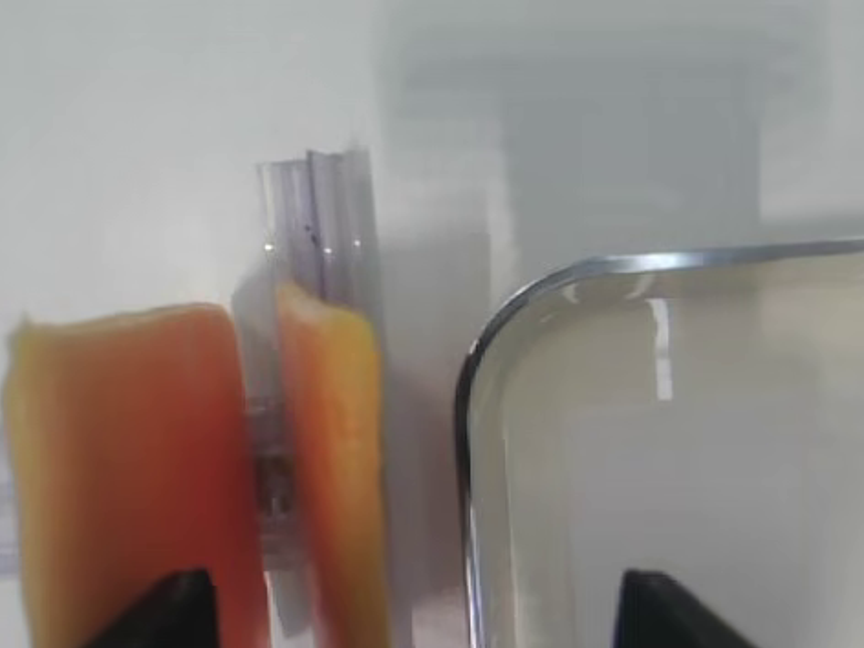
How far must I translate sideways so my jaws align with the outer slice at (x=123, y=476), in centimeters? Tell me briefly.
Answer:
Looks like 3.7 centimeters to the left.
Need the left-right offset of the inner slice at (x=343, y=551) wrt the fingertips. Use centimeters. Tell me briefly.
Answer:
0.9 centimeters to the left, roughly.
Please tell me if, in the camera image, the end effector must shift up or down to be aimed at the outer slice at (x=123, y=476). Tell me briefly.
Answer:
Up, as the camera sees it.
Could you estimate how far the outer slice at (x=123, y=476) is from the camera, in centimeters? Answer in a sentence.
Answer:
The outer slice at (x=123, y=476) sits about 11.4 centimeters away.
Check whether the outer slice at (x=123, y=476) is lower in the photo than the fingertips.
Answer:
No.
